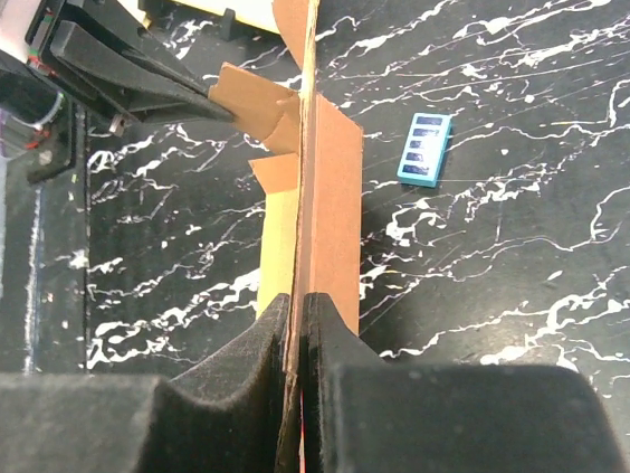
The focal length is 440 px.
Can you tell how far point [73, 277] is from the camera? 0.467m.
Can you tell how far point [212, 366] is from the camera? 0.083m.
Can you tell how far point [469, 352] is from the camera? 0.299m.
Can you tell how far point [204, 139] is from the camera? 0.457m.
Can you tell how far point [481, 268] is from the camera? 0.315m.
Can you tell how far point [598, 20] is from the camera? 0.344m.
